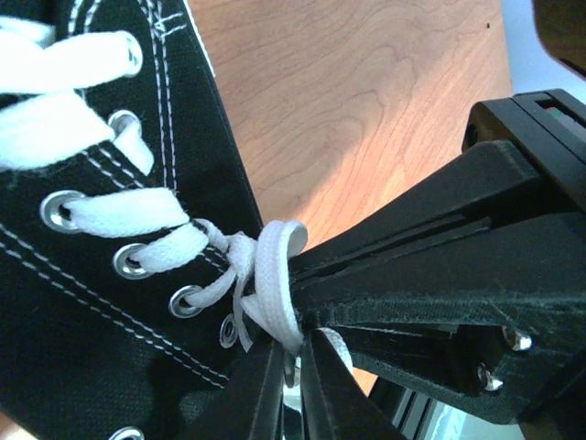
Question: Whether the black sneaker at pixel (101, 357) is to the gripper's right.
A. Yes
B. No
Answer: B. No

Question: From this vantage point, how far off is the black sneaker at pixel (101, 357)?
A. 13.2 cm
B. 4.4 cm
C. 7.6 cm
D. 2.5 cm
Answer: C. 7.6 cm

